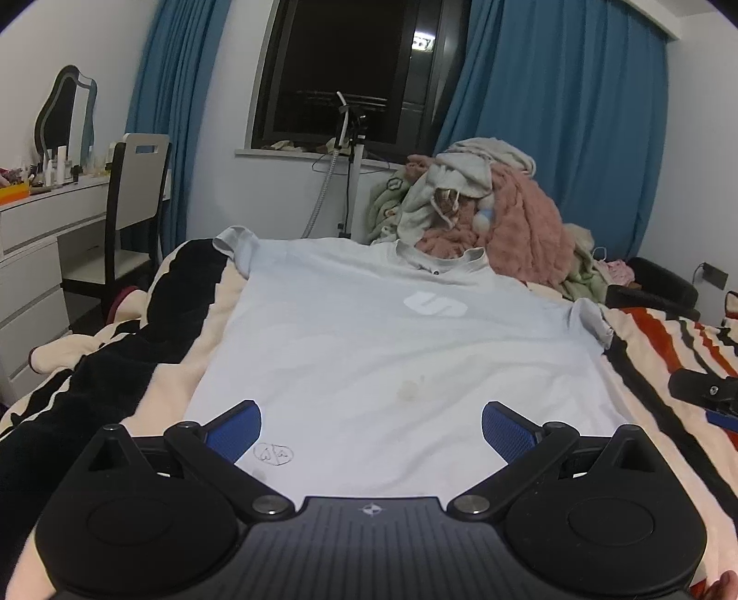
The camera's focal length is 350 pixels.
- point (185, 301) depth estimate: 0.37 metres
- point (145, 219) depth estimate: 1.12 metres
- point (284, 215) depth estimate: 1.70 metres
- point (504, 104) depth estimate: 1.39 metres
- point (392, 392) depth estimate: 0.33 metres
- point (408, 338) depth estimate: 0.43 metres
